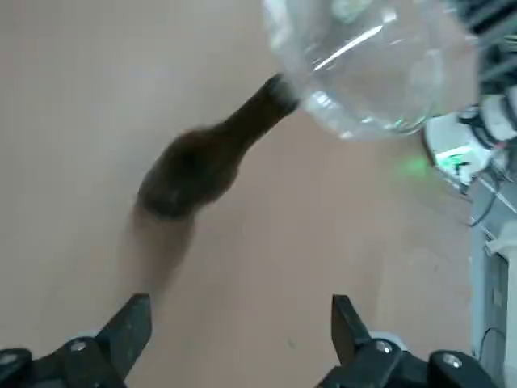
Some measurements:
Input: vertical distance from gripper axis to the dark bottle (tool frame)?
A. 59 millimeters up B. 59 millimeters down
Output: A
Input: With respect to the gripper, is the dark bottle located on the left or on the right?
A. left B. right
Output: A
